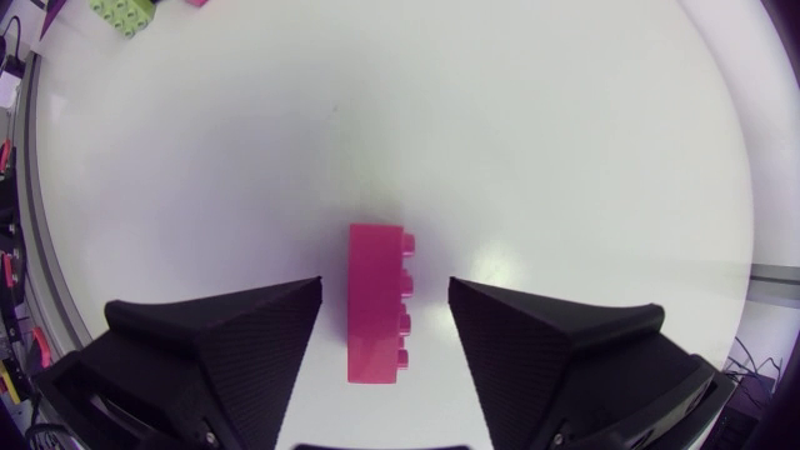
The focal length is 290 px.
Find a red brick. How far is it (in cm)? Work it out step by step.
Location: (379, 304)
Edge pixels: (348, 303), (405, 303)
Size in the image = 405 - 348 = 57 px
Real size ~ 2.1 cm
Depth = focal length * real size / size in the image = 290 * 2.1 / 57 = 10.7 cm
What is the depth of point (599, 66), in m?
0.14
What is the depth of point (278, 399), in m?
0.08
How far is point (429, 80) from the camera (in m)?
0.13
